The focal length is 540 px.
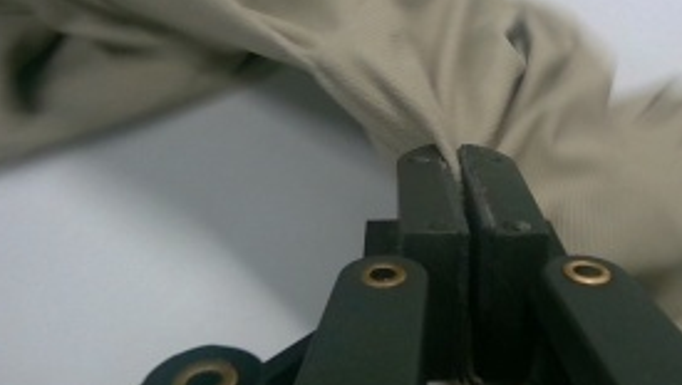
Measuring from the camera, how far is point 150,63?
0.228 meters

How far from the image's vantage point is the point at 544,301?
7.2 centimetres

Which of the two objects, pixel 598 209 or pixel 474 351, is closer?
pixel 474 351

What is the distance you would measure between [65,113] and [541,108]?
18.1 cm

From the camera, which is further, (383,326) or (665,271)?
(665,271)

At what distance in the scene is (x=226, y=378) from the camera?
0.063 metres

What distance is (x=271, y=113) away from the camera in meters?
0.215

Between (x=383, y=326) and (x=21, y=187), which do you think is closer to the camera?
(x=383, y=326)

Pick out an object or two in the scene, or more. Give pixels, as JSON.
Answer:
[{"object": "beige garment", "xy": [410, 43]}]

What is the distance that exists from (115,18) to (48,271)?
0.348 feet

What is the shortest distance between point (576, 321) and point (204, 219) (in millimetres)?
143

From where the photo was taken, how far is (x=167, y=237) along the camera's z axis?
183mm

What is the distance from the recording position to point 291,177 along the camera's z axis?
0.193m

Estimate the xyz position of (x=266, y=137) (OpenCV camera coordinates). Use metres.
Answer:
(-0.027, -0.020, 0.207)

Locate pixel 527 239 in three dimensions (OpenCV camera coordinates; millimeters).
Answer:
(29, 7, 80)

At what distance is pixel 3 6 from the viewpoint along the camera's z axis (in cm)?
25.3

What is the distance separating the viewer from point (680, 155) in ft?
0.603

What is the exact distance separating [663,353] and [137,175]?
0.181 meters
